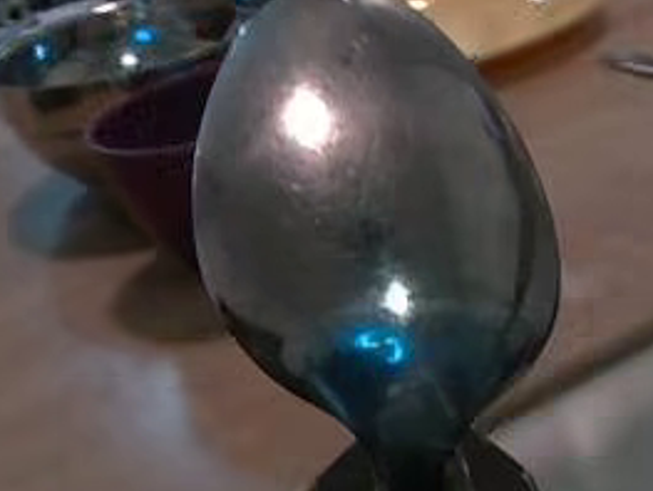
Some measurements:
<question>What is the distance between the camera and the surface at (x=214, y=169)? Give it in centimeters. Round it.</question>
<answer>13</answer>
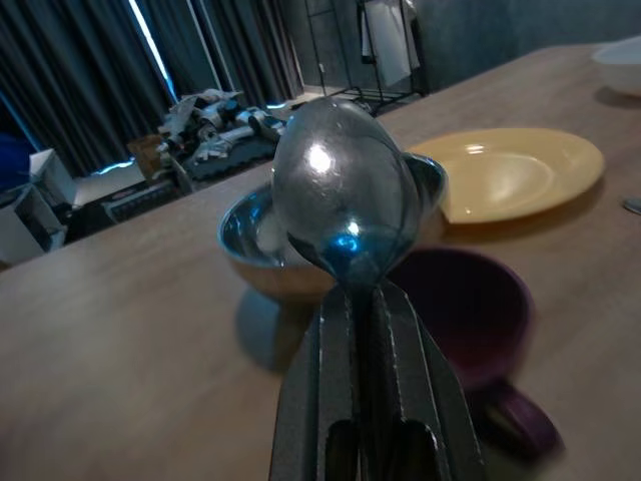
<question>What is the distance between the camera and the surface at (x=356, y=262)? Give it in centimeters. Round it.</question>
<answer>10</answer>
